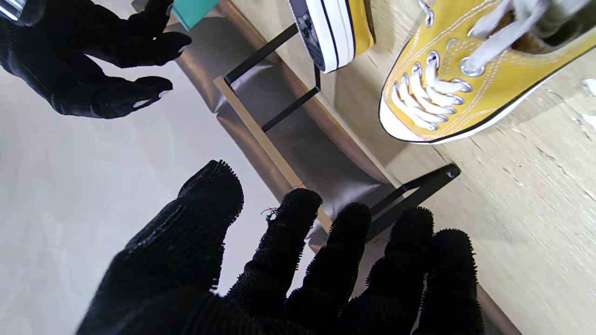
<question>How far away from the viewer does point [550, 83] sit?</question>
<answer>0.148 m</answer>
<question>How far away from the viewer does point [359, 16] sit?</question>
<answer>0.227 m</answer>
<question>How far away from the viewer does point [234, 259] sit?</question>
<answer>0.559 m</answer>
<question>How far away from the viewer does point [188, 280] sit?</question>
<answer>0.063 m</answer>
